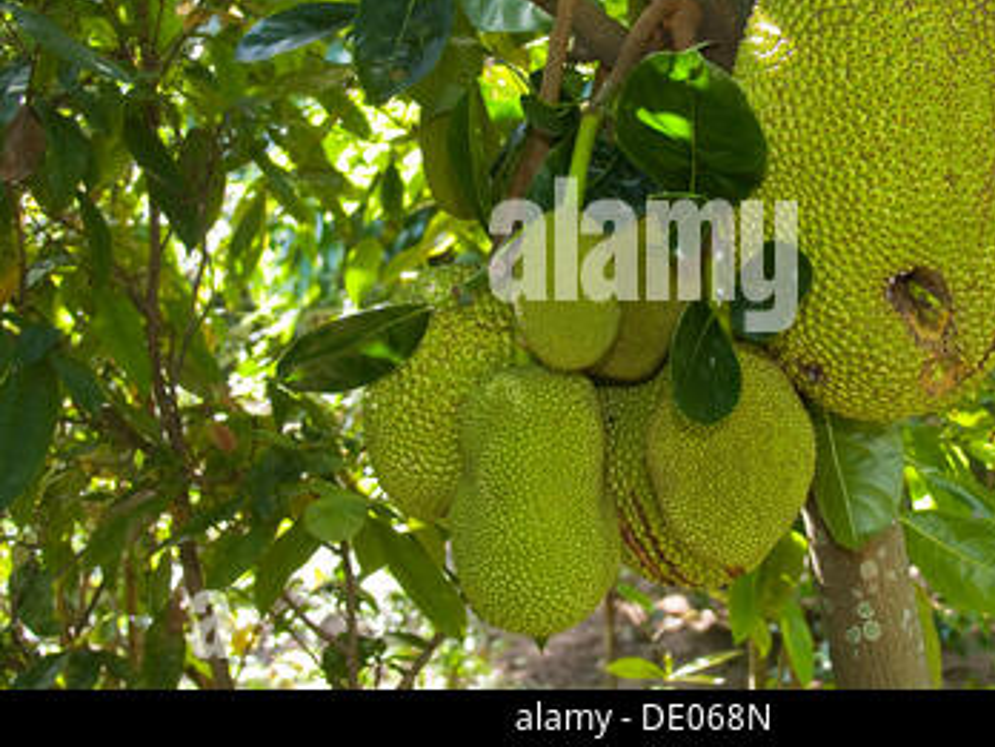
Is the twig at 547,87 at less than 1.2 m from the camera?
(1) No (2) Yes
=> (1) No
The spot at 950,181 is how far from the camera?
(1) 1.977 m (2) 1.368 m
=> (2) 1.368 m
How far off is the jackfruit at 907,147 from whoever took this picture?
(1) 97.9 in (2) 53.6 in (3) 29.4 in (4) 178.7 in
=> (2) 53.6 in
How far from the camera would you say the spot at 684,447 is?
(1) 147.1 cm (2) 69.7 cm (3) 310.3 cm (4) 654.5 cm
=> (1) 147.1 cm
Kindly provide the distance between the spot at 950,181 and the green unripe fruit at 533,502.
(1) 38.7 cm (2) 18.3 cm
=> (1) 38.7 cm
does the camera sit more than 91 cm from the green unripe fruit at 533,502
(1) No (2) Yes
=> (2) Yes
